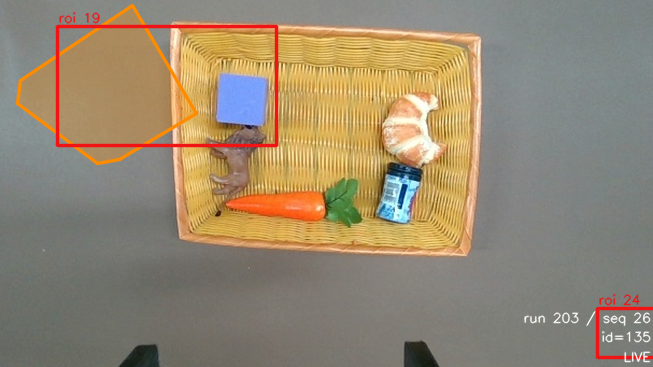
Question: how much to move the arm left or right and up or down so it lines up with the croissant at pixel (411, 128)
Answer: 14.7 cm to the right and 10.5 cm up

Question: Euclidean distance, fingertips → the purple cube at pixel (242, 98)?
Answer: 42.1 cm

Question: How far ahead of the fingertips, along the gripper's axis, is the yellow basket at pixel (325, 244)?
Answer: 39.4 cm

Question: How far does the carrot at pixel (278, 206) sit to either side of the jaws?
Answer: 3.2 cm to the left

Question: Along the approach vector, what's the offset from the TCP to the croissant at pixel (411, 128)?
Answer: 40.1 cm

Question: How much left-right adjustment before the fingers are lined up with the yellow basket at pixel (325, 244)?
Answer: 3.4 cm to the right

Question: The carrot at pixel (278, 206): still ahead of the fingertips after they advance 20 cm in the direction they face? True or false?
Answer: True

